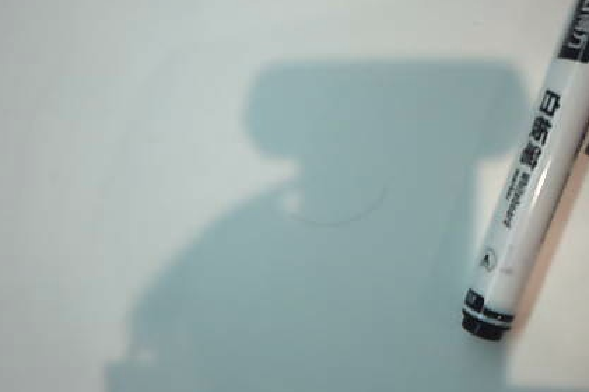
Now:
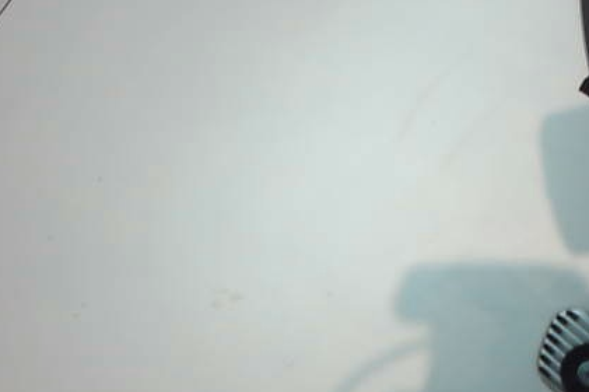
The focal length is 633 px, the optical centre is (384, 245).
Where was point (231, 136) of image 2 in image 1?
out of view
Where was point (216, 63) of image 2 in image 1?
out of view
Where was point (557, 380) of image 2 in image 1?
moved
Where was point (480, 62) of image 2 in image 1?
[86, 72]
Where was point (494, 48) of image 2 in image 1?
[96, 46]
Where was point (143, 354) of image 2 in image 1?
out of view
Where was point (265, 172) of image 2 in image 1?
out of view
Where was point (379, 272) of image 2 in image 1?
out of view
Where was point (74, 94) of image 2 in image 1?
out of view
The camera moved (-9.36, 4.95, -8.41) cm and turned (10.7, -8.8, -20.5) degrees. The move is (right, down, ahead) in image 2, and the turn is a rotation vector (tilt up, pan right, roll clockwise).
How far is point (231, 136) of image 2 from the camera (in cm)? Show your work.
Match in image 1: out of view, so can't triangulate
Estimated depth ≈ 35.7 cm
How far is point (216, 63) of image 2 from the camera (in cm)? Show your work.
Match in image 1: out of view, so can't triangulate
Estimated depth ≈ 36.8 cm
